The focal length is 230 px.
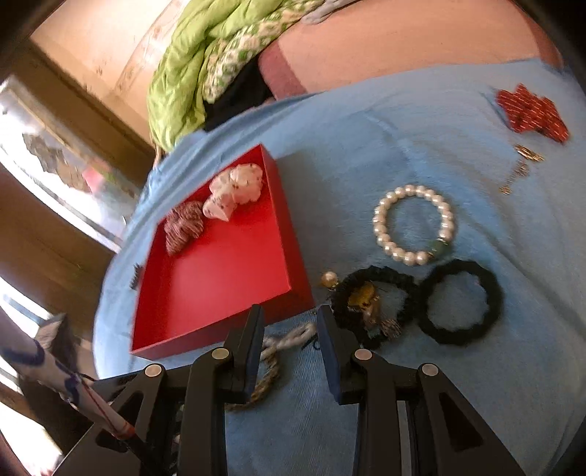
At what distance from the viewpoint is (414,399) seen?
60 millimetres

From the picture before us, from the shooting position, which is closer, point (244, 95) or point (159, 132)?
point (244, 95)

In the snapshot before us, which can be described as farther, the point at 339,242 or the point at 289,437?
the point at 339,242

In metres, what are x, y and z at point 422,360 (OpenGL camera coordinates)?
(0.078, -0.063, -0.103)

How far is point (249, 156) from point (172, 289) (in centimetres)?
22.0

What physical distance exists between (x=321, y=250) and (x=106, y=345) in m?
0.51

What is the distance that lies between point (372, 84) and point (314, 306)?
0.39 metres

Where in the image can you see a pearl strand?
(293, 337)

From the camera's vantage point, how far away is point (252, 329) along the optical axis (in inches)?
3.91

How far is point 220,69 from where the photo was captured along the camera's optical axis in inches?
16.82

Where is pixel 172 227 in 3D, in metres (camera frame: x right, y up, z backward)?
(-0.179, 0.039, -0.311)

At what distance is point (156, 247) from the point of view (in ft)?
1.10

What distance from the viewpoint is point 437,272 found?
0.395ft

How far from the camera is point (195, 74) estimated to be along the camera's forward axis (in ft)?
1.54

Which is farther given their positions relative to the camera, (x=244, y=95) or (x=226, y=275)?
(x=244, y=95)

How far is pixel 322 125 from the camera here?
11.71 inches

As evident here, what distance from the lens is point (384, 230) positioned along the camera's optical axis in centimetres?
15.9

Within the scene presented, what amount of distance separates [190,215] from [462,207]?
0.33 meters
